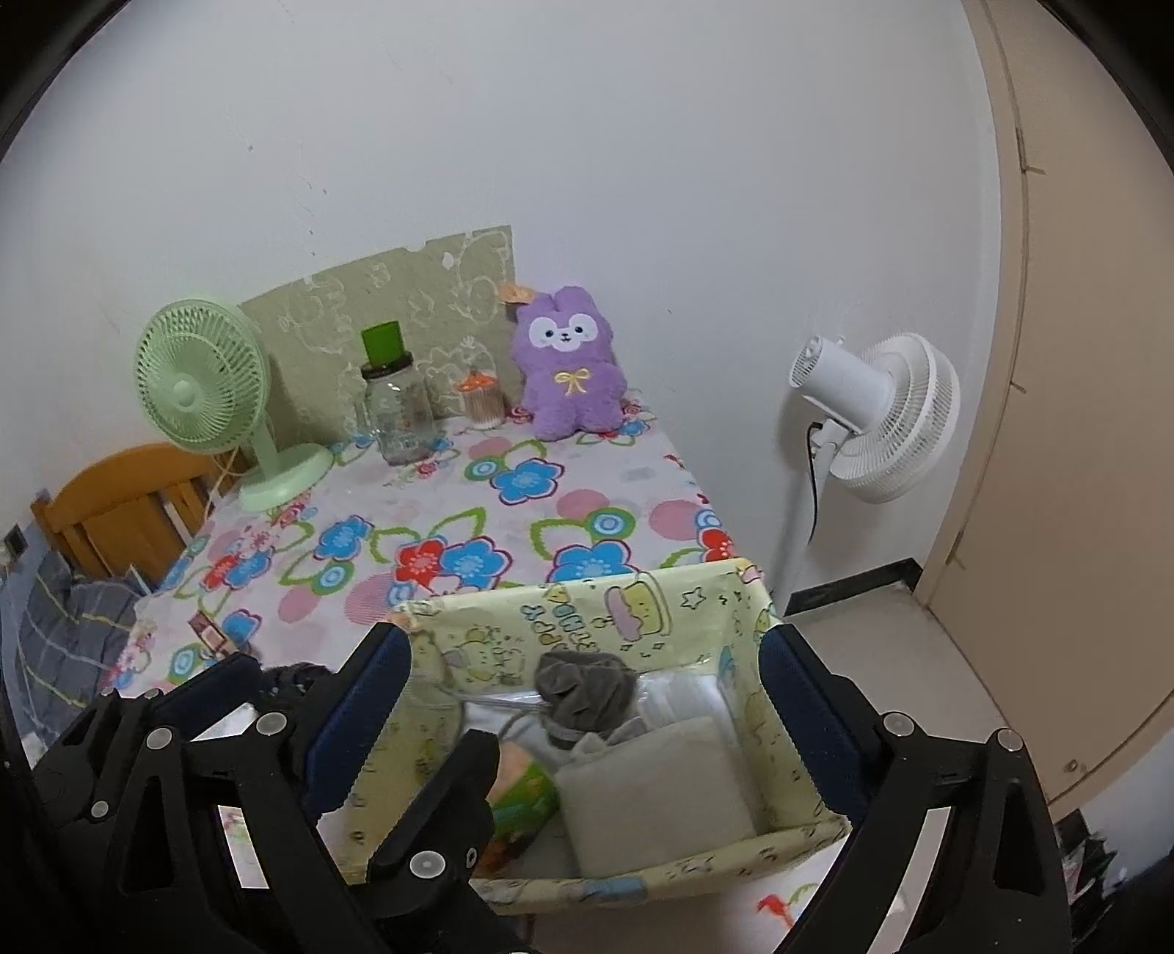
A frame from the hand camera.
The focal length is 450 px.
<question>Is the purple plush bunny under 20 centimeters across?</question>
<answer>Yes.</answer>
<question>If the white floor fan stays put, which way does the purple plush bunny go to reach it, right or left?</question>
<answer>right</answer>
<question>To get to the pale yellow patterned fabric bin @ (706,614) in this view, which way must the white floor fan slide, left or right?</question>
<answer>left</answer>
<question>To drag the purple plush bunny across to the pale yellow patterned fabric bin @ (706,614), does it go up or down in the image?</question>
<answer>down</answer>
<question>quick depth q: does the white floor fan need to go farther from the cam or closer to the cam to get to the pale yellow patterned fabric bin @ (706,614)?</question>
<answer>closer</answer>
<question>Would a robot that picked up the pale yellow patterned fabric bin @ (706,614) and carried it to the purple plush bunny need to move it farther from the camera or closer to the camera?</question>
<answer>farther</answer>
